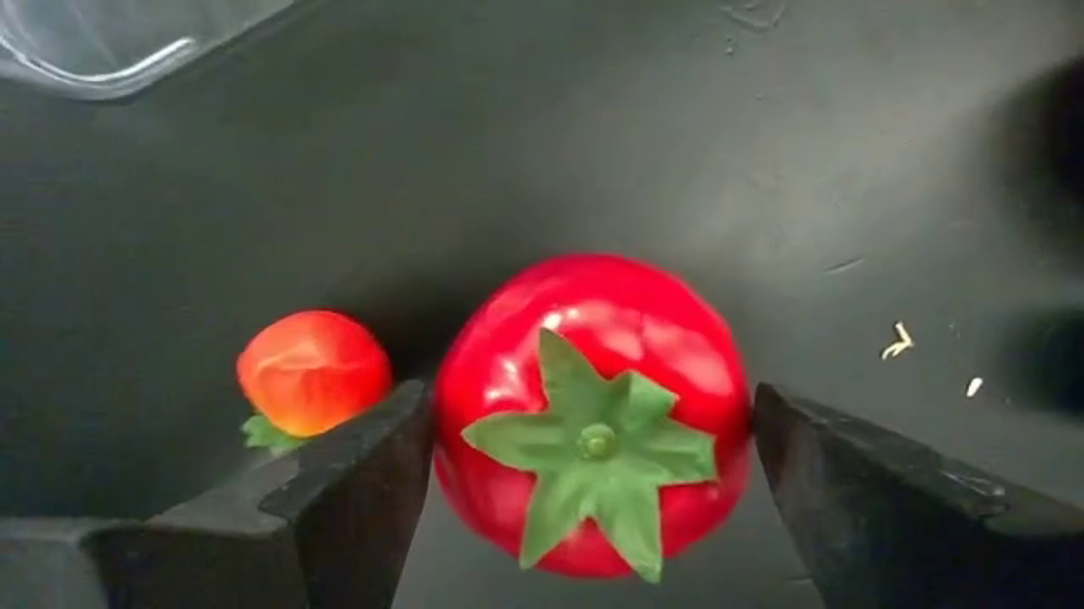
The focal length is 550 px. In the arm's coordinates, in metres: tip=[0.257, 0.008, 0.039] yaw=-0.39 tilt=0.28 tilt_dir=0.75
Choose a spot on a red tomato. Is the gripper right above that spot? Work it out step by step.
Red tomato: at (591, 415)
Where the gripper would land: (597, 405)
Gap right in the picture ≈ -0.004 m
Gap up in the picture ≈ 0.003 m
Picture right, in the arm's axes = (cos(yaw), sin(yaw)) = (cos(-0.39), sin(-0.39)) = (0.925, -0.380)
Picture up, in the arm's axes = (-sin(yaw), cos(yaw)) = (0.380, 0.925)
Move = gap right · picture right + gap up · picture up = -0.004 · (0.925, -0.380) + 0.003 · (0.380, 0.925) = (-0.003, 0.004) m
Target = tip + move = (0.257, 0.008) + (-0.003, 0.004) = (0.254, 0.012) m
Length of the move = √((-0.003)² + 0.004²) = 0.005 m
Lined up (within 0.02 m)? 0.005 < 0.02, so yes
